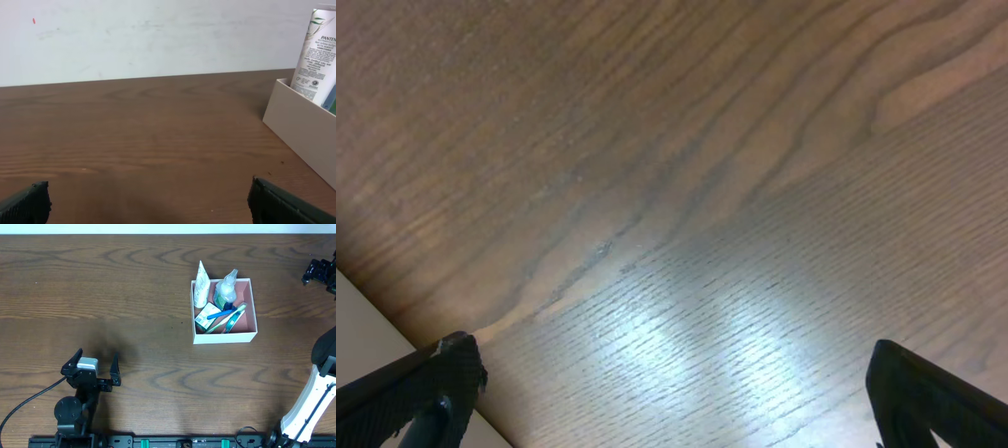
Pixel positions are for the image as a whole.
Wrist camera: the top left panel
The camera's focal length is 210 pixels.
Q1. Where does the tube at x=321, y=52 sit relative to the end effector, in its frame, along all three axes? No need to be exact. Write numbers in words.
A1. right two hundred fifty-two millimetres; up twenty-four millimetres; forward two hundred thirty-seven millimetres

